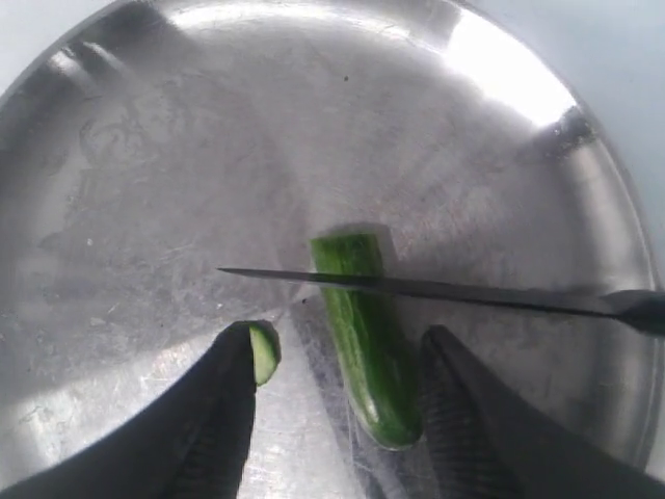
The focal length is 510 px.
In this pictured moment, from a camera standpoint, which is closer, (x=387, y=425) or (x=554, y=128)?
(x=387, y=425)

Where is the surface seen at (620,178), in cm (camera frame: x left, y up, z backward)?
(-11.3, 1.9, -20.1)

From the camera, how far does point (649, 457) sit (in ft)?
0.609

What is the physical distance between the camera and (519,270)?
0.191m

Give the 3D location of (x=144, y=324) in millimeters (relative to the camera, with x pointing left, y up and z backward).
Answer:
(70, -37, -195)

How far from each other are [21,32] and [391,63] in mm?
161

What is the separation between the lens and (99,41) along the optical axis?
0.210 m

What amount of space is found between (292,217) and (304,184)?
0.014m

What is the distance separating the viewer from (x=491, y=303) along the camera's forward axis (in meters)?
0.189

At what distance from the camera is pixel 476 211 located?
0.194 m

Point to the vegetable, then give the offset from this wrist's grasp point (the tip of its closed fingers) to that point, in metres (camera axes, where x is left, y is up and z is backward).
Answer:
(366, 344), offset (-0.011, -0.009, -0.057)

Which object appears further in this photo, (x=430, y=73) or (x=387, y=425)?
(x=430, y=73)

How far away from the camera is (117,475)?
6.4cm

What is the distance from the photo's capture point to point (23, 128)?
205 mm

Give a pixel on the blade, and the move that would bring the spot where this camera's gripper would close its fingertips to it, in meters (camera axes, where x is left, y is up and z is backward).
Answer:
(436,292), offset (-0.038, 0.007, -0.072)

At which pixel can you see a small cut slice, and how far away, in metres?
[265, 352], 0.186 metres

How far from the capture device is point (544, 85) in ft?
0.667

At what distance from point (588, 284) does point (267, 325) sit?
4.74 inches

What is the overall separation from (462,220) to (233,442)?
123 mm
